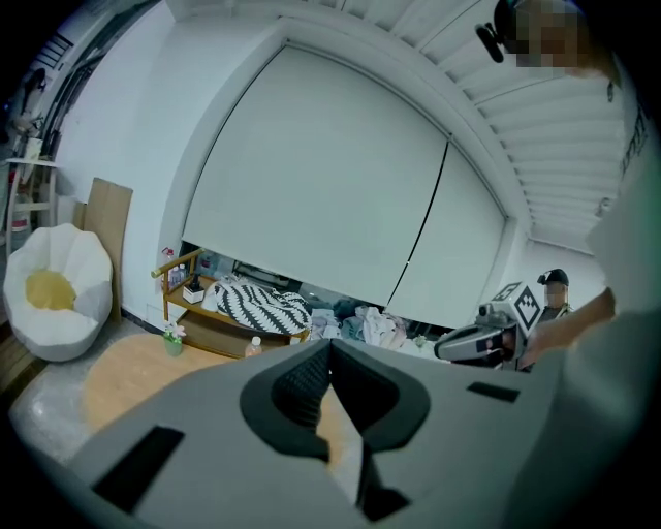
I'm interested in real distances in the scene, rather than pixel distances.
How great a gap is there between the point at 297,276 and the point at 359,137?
114.0 cm

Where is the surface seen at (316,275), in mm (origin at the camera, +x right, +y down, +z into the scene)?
(-108, 85, 1155)

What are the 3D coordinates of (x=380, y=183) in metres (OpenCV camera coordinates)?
(0.381, -0.621, 1.093)

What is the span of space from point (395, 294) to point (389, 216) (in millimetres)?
717

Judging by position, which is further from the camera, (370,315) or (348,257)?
(370,315)

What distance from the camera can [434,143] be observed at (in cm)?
110.8

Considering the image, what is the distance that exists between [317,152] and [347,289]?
3.447ft

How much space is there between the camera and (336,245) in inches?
44.57

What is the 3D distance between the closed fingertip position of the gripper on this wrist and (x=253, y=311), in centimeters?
58.8

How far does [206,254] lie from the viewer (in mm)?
1294

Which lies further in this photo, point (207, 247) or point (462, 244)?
point (462, 244)

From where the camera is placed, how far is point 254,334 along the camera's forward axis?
2.843 feet

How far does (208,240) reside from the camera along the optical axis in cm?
90.5

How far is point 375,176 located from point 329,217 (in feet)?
1.586

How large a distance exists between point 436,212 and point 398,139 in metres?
0.743

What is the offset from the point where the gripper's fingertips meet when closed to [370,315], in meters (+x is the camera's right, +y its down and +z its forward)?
(0.337, 0.403, 1.203)

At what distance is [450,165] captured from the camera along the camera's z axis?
121.2cm

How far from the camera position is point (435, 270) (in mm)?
1447

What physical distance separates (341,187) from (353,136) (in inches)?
16.33

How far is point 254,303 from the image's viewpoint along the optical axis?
663 mm

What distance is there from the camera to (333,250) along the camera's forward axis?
1137mm

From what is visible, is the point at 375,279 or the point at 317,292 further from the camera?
the point at 317,292

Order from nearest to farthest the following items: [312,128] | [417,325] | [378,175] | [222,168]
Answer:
[222,168] → [312,128] → [378,175] → [417,325]

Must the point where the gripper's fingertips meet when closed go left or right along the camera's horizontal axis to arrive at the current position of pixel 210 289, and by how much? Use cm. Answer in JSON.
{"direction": "left", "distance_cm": 61.2}

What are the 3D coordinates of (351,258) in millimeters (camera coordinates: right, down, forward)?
(159, -40, 1189)

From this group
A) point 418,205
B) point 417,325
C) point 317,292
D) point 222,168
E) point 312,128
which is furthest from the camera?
point 417,325

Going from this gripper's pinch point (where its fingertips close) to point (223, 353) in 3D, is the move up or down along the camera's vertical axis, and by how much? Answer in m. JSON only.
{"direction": "down", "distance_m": 0.376}
